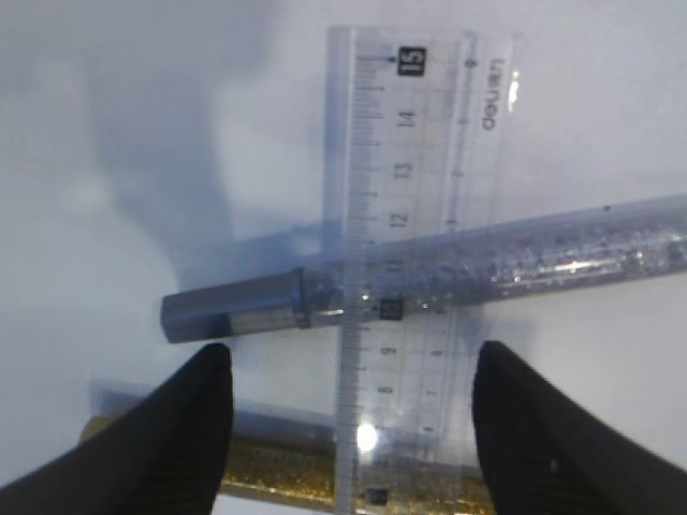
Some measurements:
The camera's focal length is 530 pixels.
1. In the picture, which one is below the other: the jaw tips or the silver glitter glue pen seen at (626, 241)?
the jaw tips
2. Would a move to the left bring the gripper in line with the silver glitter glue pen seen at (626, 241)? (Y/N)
N
